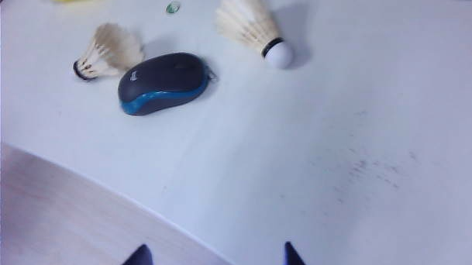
remaining stroke from the fingertips to the mouse	251 mm
side offset from the jaws to the mouse	Left: 77 mm
